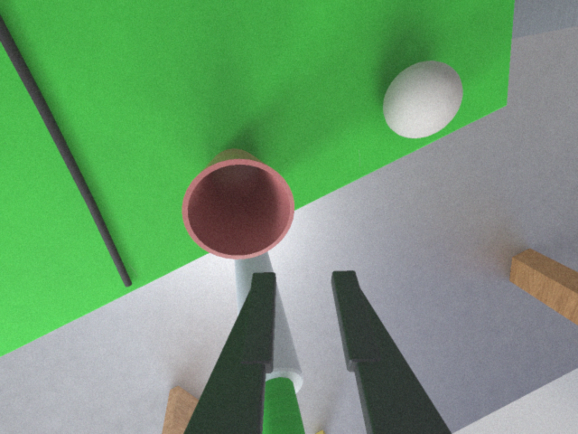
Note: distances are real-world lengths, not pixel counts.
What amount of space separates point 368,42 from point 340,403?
95.99 inches

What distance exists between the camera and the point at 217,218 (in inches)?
7.17

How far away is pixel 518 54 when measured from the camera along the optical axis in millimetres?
982

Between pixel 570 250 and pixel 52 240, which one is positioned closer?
pixel 52 240

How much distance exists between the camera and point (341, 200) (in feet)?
3.576

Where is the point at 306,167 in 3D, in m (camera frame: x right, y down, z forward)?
(0.017, -0.047, 0.229)

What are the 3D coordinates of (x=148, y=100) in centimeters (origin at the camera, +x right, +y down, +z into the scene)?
(-10.4, -8.6, 17.7)

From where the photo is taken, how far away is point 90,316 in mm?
1047

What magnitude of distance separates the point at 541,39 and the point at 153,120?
1.526m

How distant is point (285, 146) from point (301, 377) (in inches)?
12.85

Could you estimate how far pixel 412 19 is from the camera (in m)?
0.195

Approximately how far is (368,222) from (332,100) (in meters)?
1.049

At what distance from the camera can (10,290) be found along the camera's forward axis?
214 millimetres

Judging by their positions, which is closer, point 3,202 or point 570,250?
point 3,202

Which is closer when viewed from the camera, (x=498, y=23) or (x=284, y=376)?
(x=498, y=23)

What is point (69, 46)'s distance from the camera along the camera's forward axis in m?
0.154

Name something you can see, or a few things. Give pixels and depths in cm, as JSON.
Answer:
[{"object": "cup", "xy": [237, 206], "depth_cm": 21.0}, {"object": "ball", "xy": [423, 99], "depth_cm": 17.3}]

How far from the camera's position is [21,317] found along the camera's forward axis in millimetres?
228
